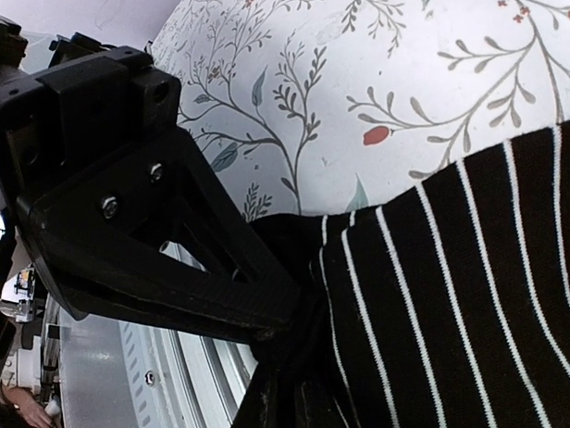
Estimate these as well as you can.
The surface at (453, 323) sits 6.7 centimetres from the camera.
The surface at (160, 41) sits 44.3 centimetres from the camera.
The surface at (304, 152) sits 13.0 centimetres from the camera.
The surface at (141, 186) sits 9.1 centimetres from the camera.
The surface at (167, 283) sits 7.8 centimetres from the camera.
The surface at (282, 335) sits 9.2 centimetres from the camera.
